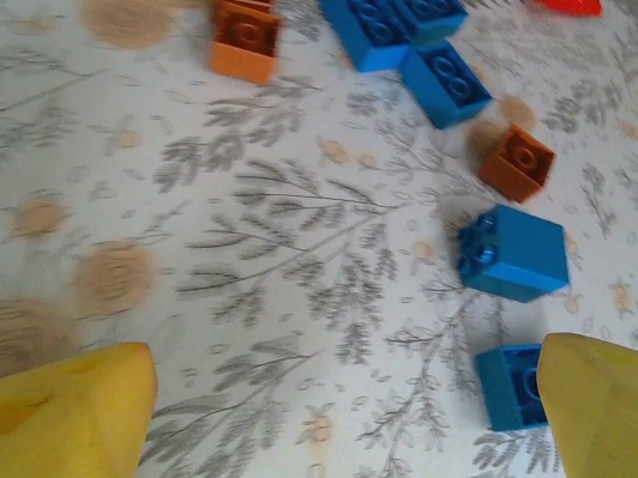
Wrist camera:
Gust hitting the blue lego seen at (x=513, y=256) on its centre-facing side: would it move right or left in the photo?
Right.

To put a marker next to the blue brick seen at (x=361, y=16) on the side farthest from the blue lego seen at (x=513, y=256), should it go on the left or right of the blue brick seen at (x=361, y=16) in the photo?
Left.

